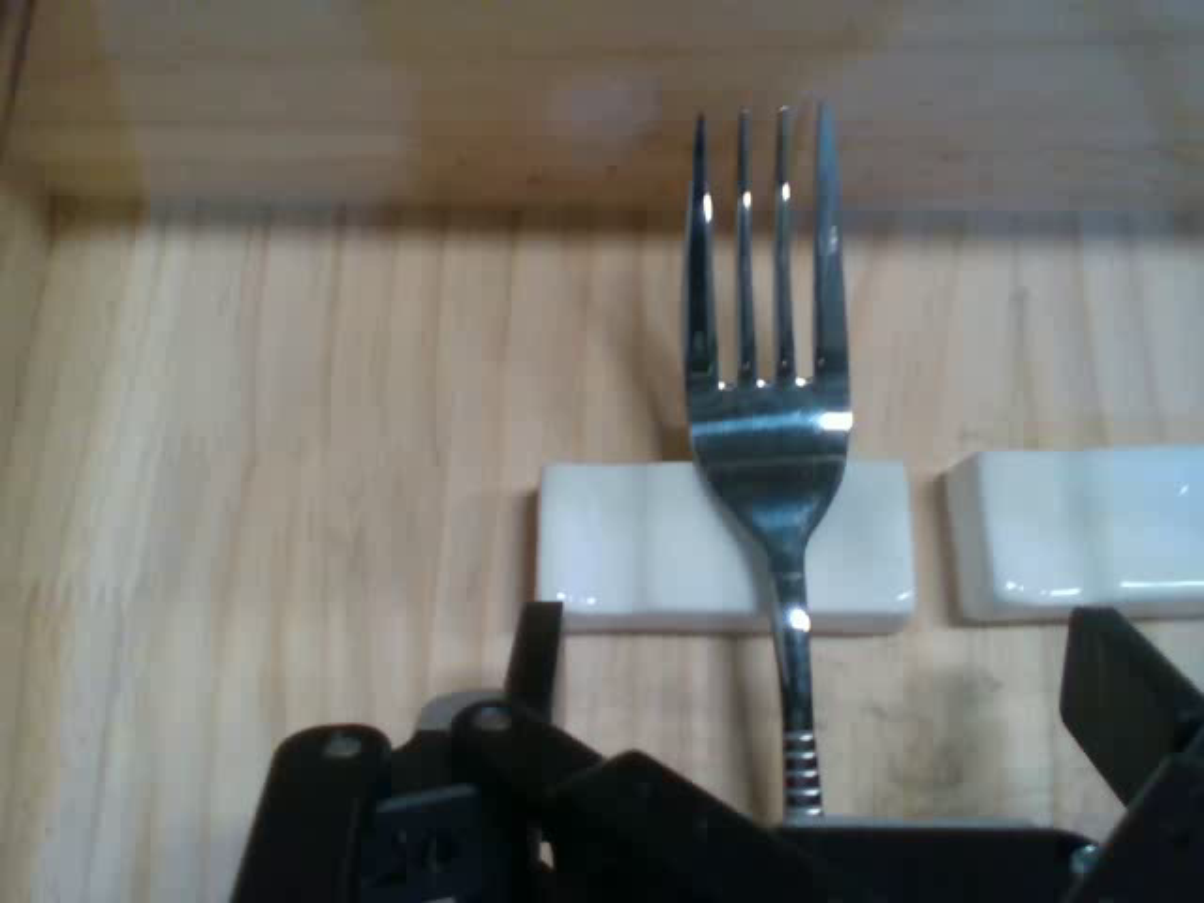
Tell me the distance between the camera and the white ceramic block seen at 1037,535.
approx. 8.7 inches
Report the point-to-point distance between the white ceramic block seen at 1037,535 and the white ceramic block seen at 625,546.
approx. 3.1 inches
